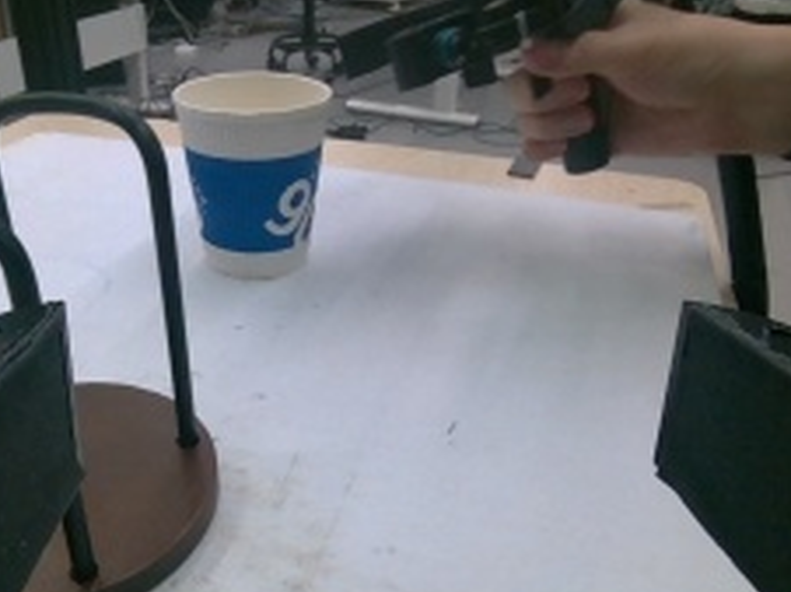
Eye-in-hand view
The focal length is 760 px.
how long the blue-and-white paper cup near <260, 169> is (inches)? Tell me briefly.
The estimate for the length of the blue-and-white paper cup near <260, 169> is 4.4 inches.
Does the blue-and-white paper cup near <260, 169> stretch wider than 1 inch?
yes
